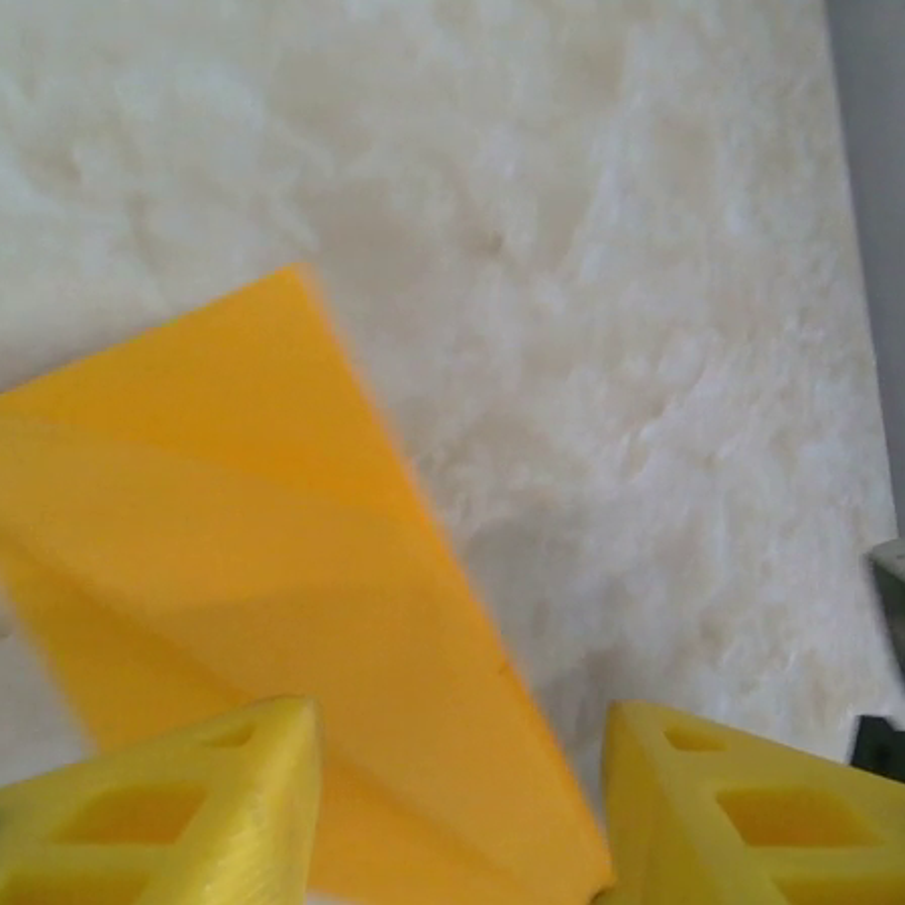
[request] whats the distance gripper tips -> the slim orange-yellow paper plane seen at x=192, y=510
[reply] 8.4 centimeters
